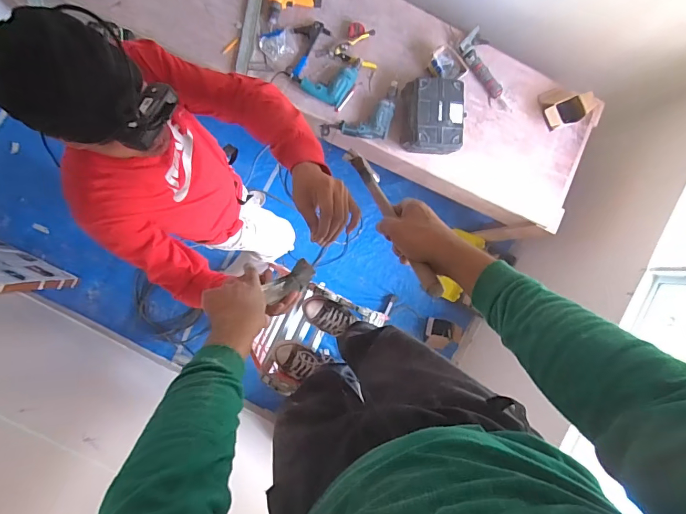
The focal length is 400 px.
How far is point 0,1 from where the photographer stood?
4.963ft

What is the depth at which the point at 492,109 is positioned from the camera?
163.9 centimetres

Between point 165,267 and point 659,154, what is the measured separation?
6.267ft

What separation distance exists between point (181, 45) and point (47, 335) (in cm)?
127.7

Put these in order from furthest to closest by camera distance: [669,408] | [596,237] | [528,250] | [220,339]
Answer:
[528,250]
[596,237]
[220,339]
[669,408]

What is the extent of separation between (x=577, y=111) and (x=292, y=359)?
1.444 meters

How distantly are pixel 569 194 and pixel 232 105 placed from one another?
1509 mm

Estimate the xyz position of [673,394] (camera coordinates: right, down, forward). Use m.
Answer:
(0.248, 0.103, 0.303)

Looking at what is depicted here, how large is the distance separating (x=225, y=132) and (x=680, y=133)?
1936 mm

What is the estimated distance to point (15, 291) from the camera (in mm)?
1530

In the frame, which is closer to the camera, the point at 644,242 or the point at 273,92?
the point at 273,92

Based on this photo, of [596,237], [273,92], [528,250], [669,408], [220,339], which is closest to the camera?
[669,408]

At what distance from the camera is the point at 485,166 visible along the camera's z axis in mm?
1692

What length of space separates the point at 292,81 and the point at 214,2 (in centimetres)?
38.0

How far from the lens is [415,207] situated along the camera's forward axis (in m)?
0.538

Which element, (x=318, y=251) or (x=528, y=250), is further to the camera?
(x=318, y=251)

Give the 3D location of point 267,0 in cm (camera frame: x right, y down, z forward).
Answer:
(-27.5, -93.6, 147.2)

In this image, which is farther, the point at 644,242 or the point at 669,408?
the point at 644,242

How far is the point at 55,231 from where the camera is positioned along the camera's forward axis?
1.980m

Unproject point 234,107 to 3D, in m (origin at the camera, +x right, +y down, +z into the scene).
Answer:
(-0.210, -0.288, 0.779)

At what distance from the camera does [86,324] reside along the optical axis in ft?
6.025

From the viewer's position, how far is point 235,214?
4.046 feet

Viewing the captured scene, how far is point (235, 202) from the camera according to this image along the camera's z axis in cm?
122.2
